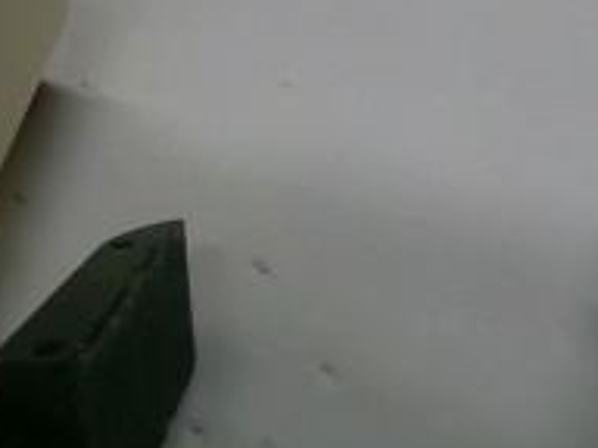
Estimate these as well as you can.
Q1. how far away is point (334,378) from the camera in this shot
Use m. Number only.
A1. 0.103

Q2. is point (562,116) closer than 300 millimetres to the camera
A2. yes

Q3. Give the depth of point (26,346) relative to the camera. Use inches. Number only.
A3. 2.5

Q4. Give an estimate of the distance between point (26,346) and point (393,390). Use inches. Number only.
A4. 2.2

